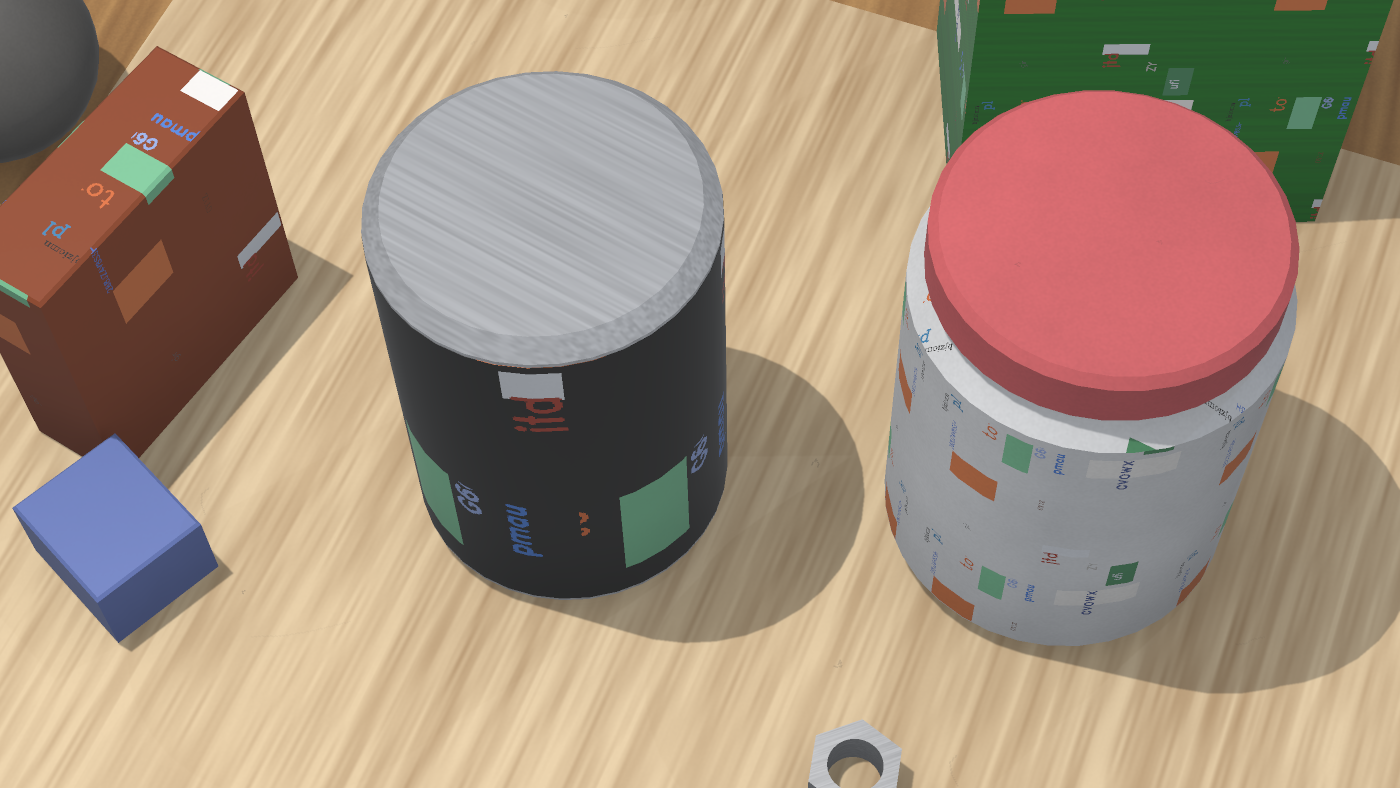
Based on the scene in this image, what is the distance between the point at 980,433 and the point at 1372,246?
0.582 ft

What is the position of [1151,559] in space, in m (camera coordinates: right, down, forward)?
(0.097, 0.036, 0.498)

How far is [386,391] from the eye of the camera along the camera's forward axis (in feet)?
1.885

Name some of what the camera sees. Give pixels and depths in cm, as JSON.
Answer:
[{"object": "jar", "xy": [1085, 363], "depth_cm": 44.1}, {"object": "box", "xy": [139, 257], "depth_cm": 52.3}]

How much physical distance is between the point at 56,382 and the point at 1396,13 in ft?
1.208

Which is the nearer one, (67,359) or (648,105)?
(648,105)

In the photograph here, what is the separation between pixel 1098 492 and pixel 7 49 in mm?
292

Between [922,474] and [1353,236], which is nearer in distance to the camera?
[922,474]

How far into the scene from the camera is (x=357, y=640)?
539 millimetres

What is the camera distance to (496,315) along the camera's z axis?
453 millimetres

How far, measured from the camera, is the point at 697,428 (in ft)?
1.654

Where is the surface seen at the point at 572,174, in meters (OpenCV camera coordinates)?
(-0.026, -0.045, 0.471)

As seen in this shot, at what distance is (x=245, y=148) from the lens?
54.0cm

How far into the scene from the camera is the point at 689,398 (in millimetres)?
490

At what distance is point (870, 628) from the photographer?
538mm

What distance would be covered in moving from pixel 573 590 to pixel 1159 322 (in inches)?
6.25

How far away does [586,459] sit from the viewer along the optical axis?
0.485 m

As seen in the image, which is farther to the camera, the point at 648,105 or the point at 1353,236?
the point at 1353,236
